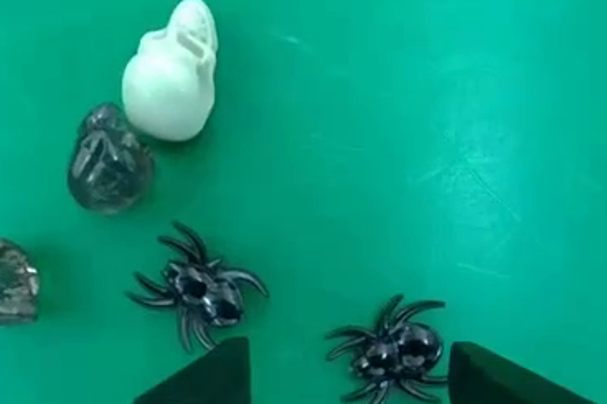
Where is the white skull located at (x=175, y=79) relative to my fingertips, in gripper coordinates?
Left: 4 cm / up: 5 cm / forward: 2 cm.
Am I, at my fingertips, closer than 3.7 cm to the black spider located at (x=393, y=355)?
Yes.
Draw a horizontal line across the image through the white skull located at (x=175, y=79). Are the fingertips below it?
Yes.
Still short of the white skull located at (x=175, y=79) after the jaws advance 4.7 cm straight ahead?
No.
